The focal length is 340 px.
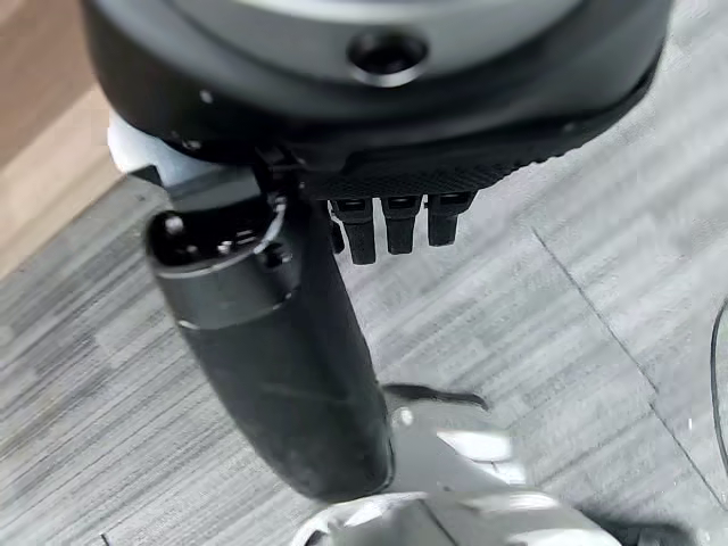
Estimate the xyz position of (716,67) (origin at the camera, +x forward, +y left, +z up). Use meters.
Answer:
(0.542, -0.564, 0.349)

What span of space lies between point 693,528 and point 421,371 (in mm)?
471

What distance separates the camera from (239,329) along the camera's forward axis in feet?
0.234

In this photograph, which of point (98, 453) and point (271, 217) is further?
point (98, 453)

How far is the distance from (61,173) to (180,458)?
0.534 m

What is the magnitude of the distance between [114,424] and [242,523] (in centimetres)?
29.9

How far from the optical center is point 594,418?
545 mm

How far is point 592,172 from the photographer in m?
0.561

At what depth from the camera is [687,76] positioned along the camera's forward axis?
0.547 m

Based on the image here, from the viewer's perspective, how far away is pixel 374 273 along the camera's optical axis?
594 mm

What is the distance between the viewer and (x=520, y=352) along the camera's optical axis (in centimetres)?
56.2

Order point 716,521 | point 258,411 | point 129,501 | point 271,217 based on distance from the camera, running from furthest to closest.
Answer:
point 129,501, point 716,521, point 258,411, point 271,217

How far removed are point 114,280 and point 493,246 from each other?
688 mm

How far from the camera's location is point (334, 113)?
0.161ft

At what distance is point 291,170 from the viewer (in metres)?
0.063

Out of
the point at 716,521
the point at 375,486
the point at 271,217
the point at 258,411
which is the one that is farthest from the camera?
the point at 716,521

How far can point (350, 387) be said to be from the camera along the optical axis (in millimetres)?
91

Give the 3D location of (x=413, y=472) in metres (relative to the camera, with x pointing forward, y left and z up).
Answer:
(0.214, -0.030, -0.115)

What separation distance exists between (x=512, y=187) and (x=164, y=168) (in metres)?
0.600

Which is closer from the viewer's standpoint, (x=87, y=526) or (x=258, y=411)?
(x=258, y=411)

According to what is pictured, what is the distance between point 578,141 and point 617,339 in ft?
2.012

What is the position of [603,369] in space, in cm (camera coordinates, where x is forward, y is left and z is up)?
(54.7, -37.6, -13.2)

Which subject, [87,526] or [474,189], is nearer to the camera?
[474,189]
